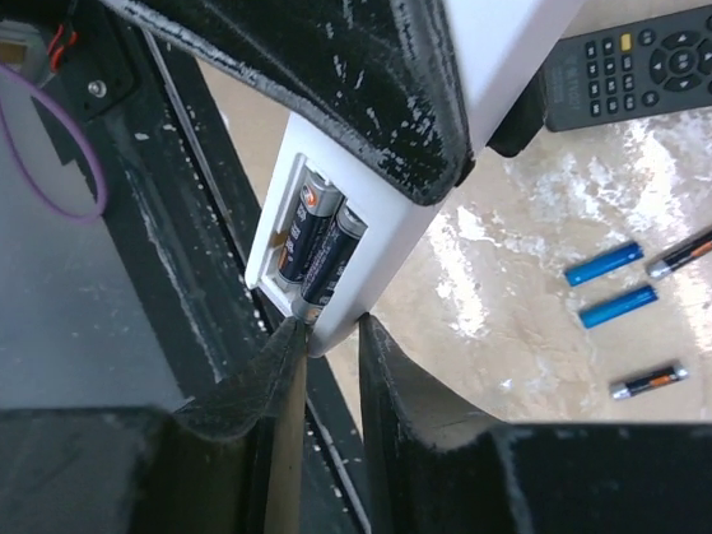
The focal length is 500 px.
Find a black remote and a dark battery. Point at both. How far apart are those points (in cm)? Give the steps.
Black remote: pixel (664, 64), depth ~ 24.1 cm
Dark battery: pixel (319, 202), depth ~ 11.4 cm
Difference across the image ~ 18.3 cm
Depth difference = 24.1 - 11.4 = 12.7 cm
Distance = sqrt(difference across the image**2 + depth difference**2) = sqrt(18.3**2 + 12.7**2) = 22.3 cm
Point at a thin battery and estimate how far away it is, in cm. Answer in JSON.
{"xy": [698, 246], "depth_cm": 26.7}
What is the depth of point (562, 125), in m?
0.263
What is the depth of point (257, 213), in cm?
38.3
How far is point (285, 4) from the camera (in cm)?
8.1
